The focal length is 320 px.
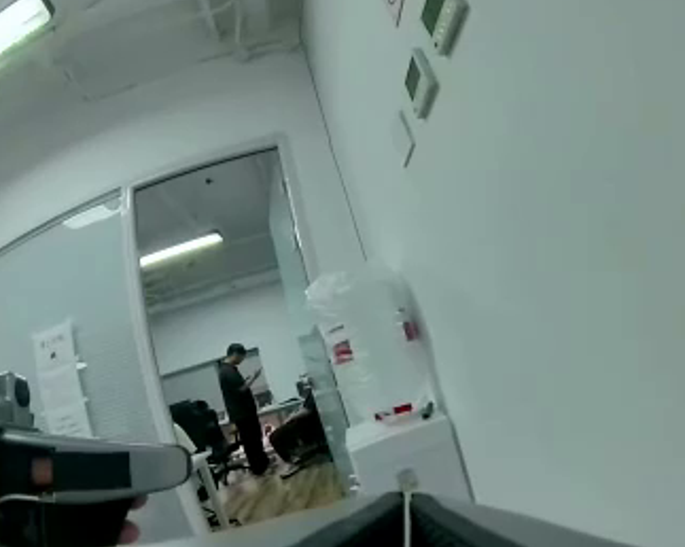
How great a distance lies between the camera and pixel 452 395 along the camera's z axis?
70.1cm

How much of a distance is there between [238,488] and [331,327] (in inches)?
139.75

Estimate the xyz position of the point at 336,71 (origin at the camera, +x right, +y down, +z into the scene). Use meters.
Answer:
(-0.050, -0.812, 1.245)

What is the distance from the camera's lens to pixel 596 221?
8.87 inches

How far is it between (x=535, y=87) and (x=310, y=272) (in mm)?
1419

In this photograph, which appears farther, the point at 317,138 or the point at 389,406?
the point at 317,138

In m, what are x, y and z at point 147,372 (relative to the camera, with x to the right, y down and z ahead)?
(-1.020, 0.460, 1.534)

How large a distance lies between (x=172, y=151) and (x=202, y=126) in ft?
0.77

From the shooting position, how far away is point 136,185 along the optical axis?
6.154 ft

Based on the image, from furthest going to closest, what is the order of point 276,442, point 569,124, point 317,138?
point 276,442 > point 317,138 > point 569,124

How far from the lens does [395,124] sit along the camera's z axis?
69.2 centimetres

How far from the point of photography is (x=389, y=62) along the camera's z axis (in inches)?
25.67

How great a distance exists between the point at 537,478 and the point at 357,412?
0.56 m

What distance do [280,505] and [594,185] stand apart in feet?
10.38

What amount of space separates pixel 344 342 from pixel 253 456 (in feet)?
11.44

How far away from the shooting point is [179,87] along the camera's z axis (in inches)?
82.97

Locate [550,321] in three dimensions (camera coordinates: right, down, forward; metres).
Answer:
(0.232, 0.047, 0.309)

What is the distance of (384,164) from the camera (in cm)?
85.5

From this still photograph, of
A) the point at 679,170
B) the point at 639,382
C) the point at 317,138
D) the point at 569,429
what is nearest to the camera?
the point at 679,170

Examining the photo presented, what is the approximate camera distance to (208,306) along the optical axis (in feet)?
14.92

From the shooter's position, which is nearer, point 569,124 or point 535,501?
point 569,124

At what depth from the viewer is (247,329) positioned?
4.39 m

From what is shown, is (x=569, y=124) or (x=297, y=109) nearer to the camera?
(x=569, y=124)
